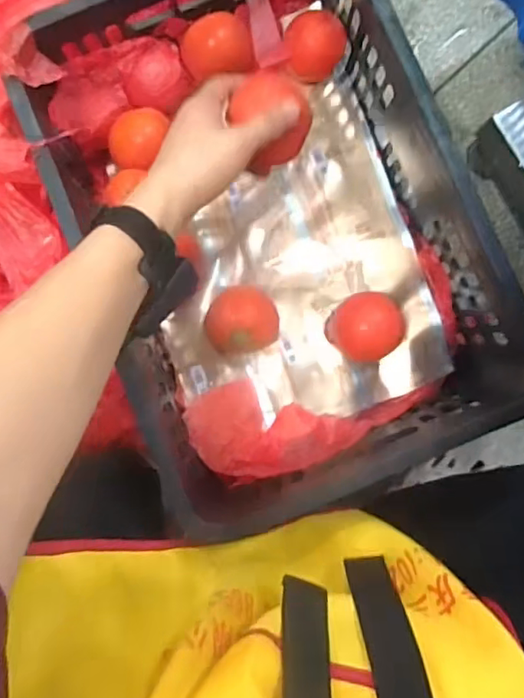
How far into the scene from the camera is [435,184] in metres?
0.507

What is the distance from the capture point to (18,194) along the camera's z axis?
0.538 meters

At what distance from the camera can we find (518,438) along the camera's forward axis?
737mm

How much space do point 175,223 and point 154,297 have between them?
0.055m

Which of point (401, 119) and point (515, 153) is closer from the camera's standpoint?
point (401, 119)

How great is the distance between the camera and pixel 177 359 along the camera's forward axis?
23.60 inches

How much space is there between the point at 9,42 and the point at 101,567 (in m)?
0.450

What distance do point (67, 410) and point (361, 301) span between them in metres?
0.340

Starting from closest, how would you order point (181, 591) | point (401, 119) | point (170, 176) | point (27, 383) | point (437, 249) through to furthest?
point (27, 383)
point (170, 176)
point (181, 591)
point (401, 119)
point (437, 249)

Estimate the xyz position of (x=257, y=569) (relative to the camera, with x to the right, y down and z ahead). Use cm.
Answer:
(-0.5, 18.6, 49.1)

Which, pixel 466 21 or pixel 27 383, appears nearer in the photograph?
pixel 27 383

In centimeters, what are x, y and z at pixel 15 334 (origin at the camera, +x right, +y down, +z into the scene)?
(-13.3, -0.8, 29.8)

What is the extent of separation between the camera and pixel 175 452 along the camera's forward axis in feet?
1.637

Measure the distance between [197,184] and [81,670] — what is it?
321 mm

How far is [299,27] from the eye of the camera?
0.548 metres

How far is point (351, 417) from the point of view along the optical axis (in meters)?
0.589

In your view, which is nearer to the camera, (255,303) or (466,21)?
(255,303)

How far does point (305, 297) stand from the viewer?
0.605m

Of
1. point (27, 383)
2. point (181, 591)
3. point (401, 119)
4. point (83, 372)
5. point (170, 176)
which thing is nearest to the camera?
point (27, 383)

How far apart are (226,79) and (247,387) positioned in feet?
0.995

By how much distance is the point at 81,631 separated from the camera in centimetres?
38.2

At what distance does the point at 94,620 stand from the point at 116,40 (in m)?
0.512

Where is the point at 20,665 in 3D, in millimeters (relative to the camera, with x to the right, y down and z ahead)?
(-140, 182, 335)
